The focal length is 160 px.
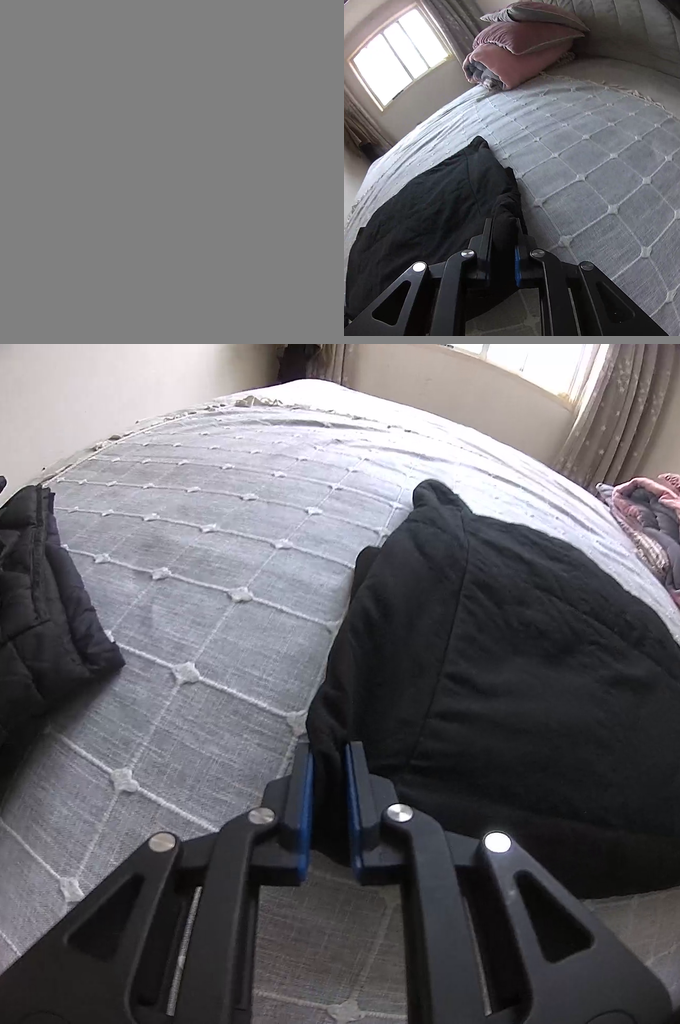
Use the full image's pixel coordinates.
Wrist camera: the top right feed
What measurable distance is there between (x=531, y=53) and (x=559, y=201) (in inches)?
28.13

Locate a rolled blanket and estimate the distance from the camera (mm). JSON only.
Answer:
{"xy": [515, 69], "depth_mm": 653}

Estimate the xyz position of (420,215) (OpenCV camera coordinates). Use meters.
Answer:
(-0.176, 0.088, 0.264)

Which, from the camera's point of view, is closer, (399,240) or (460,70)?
(399,240)

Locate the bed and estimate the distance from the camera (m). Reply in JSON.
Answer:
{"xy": [618, 181], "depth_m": 0.187}

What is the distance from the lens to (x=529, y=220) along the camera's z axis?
0.20 metres

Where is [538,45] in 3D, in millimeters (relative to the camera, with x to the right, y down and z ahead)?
(124, -546, 550)

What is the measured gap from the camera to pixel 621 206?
0.531ft

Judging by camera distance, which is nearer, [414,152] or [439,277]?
[439,277]

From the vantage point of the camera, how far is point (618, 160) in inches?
8.27

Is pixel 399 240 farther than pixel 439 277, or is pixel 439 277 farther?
pixel 399 240

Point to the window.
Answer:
(399,54)

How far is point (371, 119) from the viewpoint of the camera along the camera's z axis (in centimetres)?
164.4

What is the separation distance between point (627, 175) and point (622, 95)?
28.4 cm

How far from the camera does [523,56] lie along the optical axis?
0.62 metres

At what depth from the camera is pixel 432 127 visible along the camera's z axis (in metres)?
0.88

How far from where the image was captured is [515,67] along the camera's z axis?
0.65m

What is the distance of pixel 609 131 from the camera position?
0.863 feet

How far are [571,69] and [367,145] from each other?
8.576ft

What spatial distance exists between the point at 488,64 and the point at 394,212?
74.0cm
